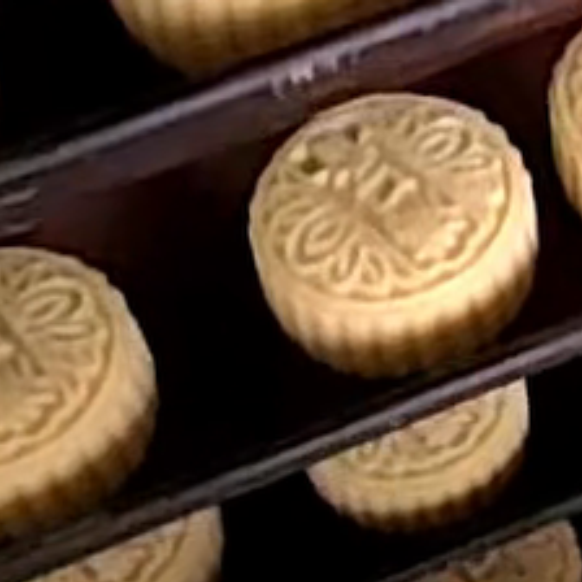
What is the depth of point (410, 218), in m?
0.39
